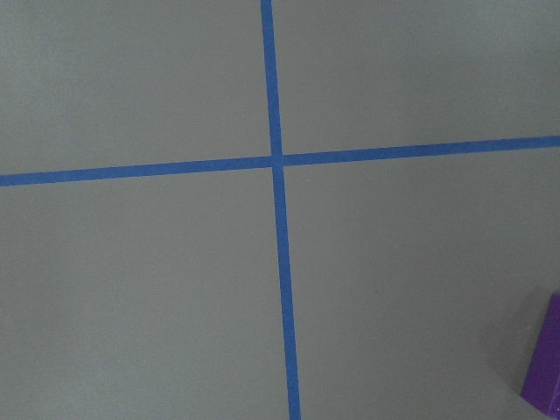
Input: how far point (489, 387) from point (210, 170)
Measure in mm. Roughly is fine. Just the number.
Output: 309
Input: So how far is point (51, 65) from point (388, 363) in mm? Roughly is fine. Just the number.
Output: 399
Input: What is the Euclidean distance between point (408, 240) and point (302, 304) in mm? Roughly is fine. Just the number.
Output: 109
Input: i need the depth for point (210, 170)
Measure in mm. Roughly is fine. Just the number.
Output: 359
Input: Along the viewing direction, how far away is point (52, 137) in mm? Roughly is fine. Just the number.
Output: 361
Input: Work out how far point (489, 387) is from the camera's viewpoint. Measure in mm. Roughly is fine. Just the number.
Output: 354
